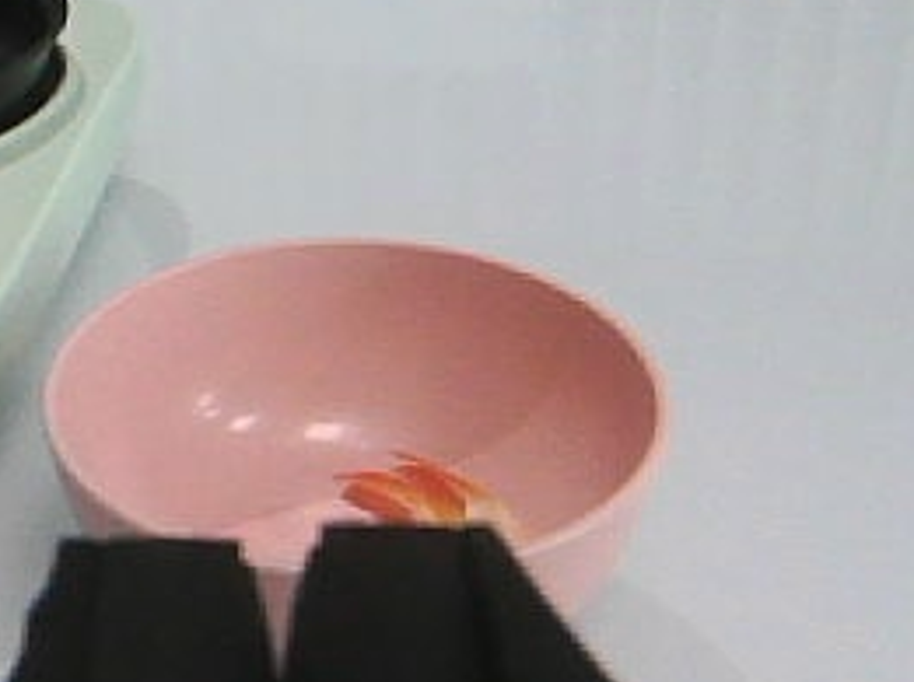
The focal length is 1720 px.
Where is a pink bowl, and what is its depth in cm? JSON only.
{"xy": [243, 379], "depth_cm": 42.0}
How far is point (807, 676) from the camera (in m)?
0.371
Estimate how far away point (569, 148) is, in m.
0.620
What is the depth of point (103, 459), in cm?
37.1
